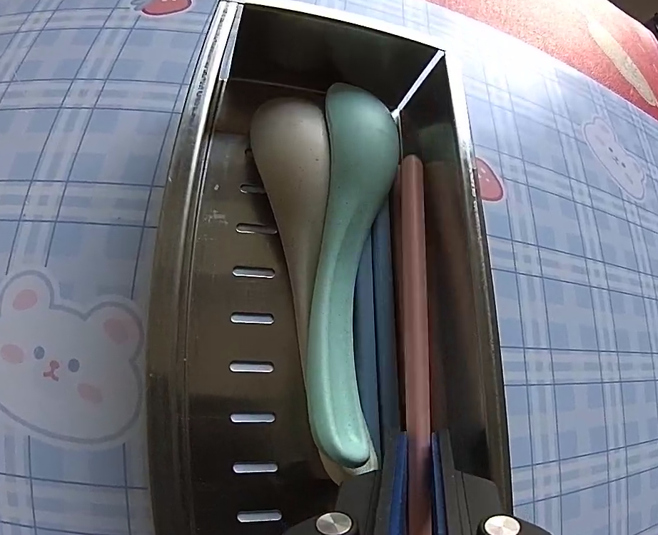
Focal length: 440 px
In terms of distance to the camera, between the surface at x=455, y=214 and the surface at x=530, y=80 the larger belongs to the surface at x=530, y=80.
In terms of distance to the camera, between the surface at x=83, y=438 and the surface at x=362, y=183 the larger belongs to the surface at x=362, y=183.
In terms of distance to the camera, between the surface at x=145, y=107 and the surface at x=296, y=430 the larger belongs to the surface at x=145, y=107.
